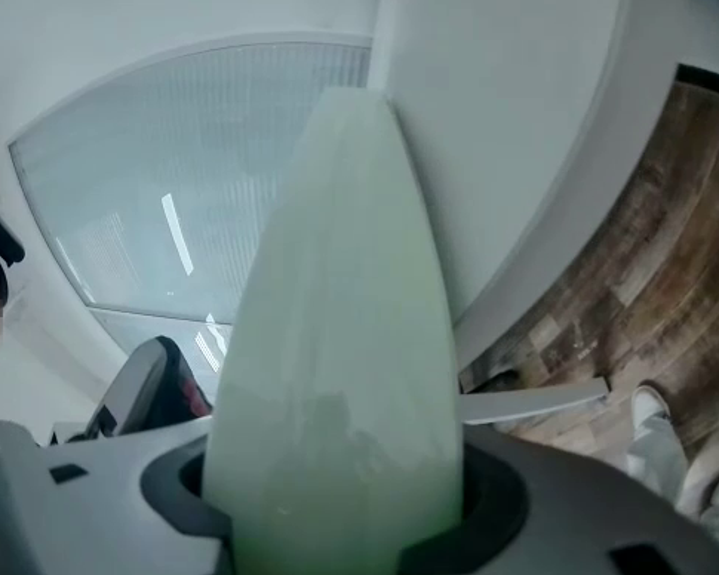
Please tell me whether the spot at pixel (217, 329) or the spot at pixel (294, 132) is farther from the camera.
The spot at pixel (217, 329) is farther.

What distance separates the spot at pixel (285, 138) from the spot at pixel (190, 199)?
Approximately 37.8 centimetres.

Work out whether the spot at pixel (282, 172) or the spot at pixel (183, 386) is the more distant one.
It's the spot at pixel (282, 172).

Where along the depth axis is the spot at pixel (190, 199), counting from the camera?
It's about 59.7 centimetres away.

